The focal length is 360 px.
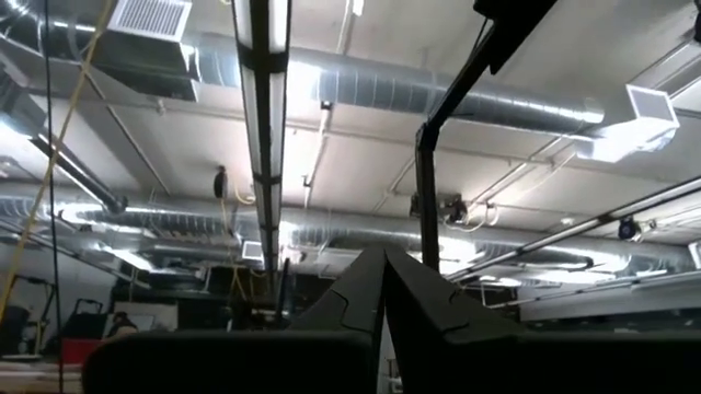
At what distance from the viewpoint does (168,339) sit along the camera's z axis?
0.035 meters

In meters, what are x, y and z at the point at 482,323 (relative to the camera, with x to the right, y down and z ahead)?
(0.022, 0.021, 0.060)

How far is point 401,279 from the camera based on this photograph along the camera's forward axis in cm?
8.0

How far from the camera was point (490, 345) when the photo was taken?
0.151 feet

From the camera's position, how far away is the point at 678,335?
0.035m

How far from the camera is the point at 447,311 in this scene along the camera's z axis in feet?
0.211

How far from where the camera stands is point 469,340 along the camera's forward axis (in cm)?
5.3

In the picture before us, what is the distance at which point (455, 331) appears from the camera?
5.9 cm

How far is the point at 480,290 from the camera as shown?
4.759 meters

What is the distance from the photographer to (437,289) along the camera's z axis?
74 mm
